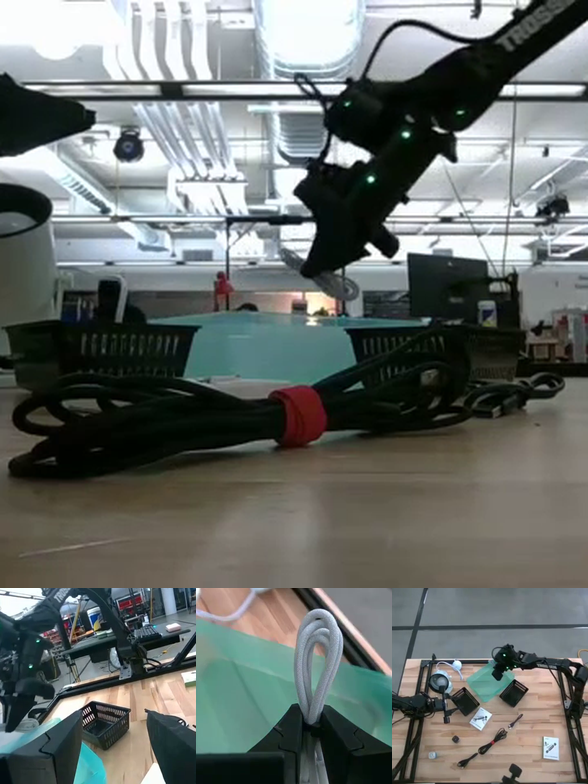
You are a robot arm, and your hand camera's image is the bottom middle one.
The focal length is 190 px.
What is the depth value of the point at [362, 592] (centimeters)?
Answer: About 129.4 centimeters.
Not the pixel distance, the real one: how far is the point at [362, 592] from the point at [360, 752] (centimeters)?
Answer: About 147.3 centimeters.
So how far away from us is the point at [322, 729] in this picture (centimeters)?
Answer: About 9.5 centimeters.
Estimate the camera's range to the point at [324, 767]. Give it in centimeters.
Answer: About 9.5 centimeters.
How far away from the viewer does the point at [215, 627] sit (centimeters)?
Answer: About 22.5 centimeters.
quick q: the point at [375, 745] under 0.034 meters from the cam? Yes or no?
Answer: No.
